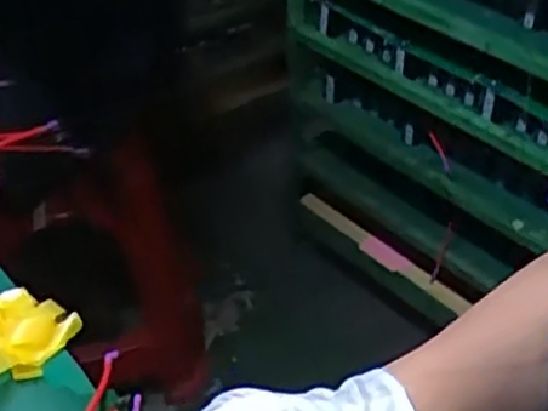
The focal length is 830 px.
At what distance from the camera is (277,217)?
153.2 centimetres

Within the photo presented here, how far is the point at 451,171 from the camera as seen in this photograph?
1190 millimetres

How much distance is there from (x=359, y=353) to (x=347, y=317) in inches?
2.52

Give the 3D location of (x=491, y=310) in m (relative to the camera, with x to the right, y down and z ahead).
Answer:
(0.122, 0.059, 0.467)

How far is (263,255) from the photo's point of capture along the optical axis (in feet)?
5.004

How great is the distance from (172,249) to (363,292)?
0.321 meters

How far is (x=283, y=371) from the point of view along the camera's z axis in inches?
54.62

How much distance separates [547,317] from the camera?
1.454 ft

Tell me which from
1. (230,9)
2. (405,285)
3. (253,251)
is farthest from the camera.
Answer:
(230,9)

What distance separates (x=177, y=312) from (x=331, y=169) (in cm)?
32.7

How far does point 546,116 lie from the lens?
1070 millimetres

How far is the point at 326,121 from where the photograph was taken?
4.503 feet

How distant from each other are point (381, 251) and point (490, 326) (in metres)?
0.915

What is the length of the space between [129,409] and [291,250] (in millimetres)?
1122

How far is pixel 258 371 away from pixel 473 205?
469 millimetres

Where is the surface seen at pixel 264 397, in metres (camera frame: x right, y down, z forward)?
(-0.004, 0.089, 0.384)

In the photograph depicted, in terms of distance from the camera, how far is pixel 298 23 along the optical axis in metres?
1.338

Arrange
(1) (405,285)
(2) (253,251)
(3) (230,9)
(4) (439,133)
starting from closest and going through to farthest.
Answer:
(4) (439,133) → (1) (405,285) → (2) (253,251) → (3) (230,9)

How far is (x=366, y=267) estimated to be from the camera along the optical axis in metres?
1.377

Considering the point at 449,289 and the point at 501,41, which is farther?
the point at 449,289

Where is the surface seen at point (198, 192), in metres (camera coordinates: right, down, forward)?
(-0.127, -0.022, 1.399)

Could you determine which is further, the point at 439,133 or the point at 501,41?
the point at 439,133

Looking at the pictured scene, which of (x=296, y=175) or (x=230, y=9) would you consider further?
(x=230, y=9)
